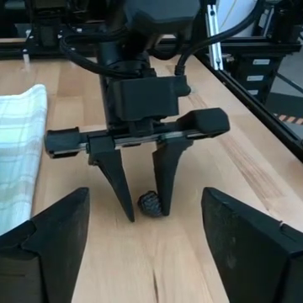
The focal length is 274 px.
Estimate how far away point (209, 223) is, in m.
0.10
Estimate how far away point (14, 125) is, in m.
0.40
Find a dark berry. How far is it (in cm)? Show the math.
Position in the image: (150, 203)
Endpoints: (145, 192), (152, 217)
Apparent size = √((152 − 145)² + (217 − 192)²) = 26 px
Real size ≈ 2.5 cm
Depth = focal length × real size ÷ apparent size = 274 × 2.5 ÷ 26 = 26.3 cm
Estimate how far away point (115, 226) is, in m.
0.27
